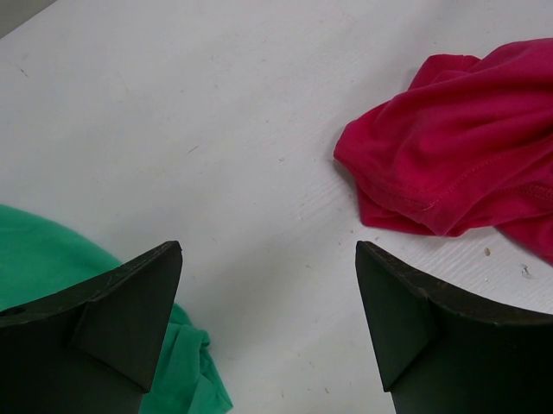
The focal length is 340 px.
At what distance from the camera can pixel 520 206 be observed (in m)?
0.23

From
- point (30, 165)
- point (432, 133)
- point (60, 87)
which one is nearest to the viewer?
point (432, 133)

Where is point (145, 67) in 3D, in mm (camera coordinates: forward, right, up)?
(340, -135, 146)

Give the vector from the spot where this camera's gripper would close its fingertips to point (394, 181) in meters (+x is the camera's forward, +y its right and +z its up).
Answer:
(0.079, 0.084, 0.037)

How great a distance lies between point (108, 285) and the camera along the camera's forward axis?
9.5cm

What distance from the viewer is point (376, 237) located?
260 mm

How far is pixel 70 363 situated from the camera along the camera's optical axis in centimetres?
7.3

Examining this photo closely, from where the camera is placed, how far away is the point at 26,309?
0.08 m

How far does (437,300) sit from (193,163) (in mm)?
257

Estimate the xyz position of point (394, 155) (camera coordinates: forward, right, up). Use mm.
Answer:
(235, 80, 39)

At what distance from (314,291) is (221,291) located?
2.88 inches

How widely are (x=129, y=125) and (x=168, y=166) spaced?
0.211 feet

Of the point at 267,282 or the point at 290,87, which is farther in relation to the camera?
the point at 290,87

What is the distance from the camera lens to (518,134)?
20.9 cm

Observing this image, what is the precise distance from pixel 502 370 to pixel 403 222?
0.21m

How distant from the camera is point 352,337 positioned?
0.24 metres

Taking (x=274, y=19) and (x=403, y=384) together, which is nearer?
(x=403, y=384)

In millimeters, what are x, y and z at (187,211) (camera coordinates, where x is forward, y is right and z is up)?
(290, -79, 0)

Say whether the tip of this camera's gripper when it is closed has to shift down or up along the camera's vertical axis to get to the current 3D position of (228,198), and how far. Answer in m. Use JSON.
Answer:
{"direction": "up", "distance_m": 0.027}

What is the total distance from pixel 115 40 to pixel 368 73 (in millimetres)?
267

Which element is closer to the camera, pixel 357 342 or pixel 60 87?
pixel 357 342

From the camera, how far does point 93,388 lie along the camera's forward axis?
0.08 metres

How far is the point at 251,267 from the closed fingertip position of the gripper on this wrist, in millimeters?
123

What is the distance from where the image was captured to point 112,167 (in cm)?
31.3

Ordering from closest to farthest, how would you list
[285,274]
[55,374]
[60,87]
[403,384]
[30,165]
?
[55,374] < [403,384] < [285,274] < [30,165] < [60,87]

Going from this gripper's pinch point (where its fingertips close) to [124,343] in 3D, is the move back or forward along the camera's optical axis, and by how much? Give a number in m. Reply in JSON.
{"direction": "back", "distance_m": 0.052}

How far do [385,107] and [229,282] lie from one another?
18.2 cm
